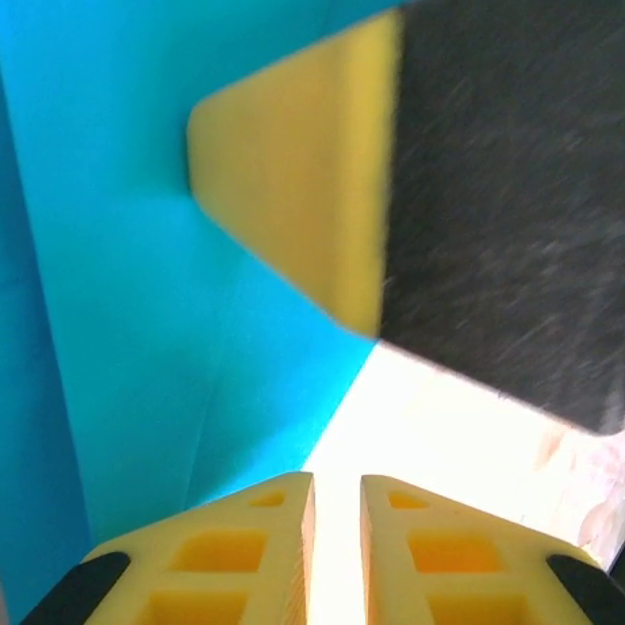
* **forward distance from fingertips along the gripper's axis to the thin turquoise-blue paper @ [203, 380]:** 0.4 inches
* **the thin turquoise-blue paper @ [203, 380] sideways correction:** 1.0 inches left
